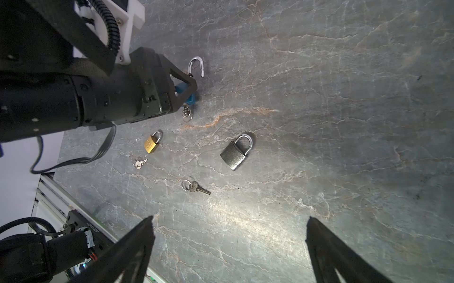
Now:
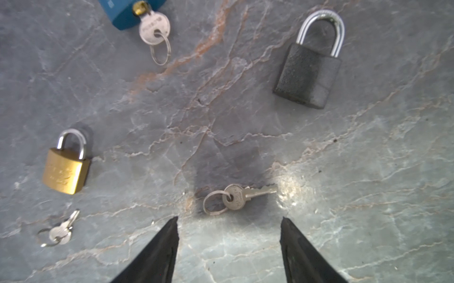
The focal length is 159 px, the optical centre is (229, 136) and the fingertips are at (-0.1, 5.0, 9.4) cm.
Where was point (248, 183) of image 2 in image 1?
[201, 185]
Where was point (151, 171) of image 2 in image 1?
[173, 160]
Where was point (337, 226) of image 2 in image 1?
[225, 227]
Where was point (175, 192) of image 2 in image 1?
[177, 172]
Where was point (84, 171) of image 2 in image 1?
[155, 147]
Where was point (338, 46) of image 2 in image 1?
[247, 150]
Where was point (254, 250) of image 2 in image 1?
[191, 215]
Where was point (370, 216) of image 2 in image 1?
[241, 233]
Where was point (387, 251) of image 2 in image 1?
[242, 256]
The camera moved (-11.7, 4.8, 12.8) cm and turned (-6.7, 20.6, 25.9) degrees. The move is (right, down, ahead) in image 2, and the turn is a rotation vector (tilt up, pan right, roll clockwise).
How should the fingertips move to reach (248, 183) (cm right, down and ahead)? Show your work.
In image 1: (201, 185)
Lens distortion: small
Corrected for the turn = (201, 185) rotated by (6.7, -20.6, -25.9) degrees = (163, 191)
Disparity in x = 163 − 248 = -85 px
Pixels from centre = 163 − 229 = -66 px
Depth = (focal length × move right − pixels from centre × move ahead) ÷ disparity = (159 × (-11.7) − (-66) × 12.8) ÷ (-85) = (-1860.3 − (-844.8)) ÷ (-85) = -1015.5 ÷ (-85) = 11.9 cm
Right of the camera ≈ 1.5 cm
Down from the camera ≈ 3.4 cm
Offset = (right, down, depth) − fingertips = (1.5, 3.4, 11.9) − (-0.1, 5.0, 9.4) = (1.6, -1.6, 2.5) cm
Would closing now pinch that exact spot? no
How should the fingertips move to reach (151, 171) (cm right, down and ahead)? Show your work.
In image 1: (173, 160)
Lens distortion: small
Corrected for the turn = (173, 160) rotated by (6.7, -20.6, -25.9) degrees = (117, 185)
Disparity in x = 117 − 151 = -34 px
Pixels from centre = 117 − 229 = -112 px
Depth = (focal length × move right − pixels from centre × move ahead) ÷ disparity = (159 × (-11.7) − (-112) × 12.8) ÷ (-34) = (-1860.3 − (-1433.6)) ÷ (-34) = -426.7 ÷ (-34) = 12.5 cm
Right of the camera ≈ -6.2 cm
Down from the camera ≈ 2.6 cm
Offset = (right, down, depth) − fingertips = (-6.2, 2.6, 12.5) − (-0.1, 5.0, 9.4) = (-6.1, -2.4, 3.1) cm
Would closing now pinch that exact spot? no
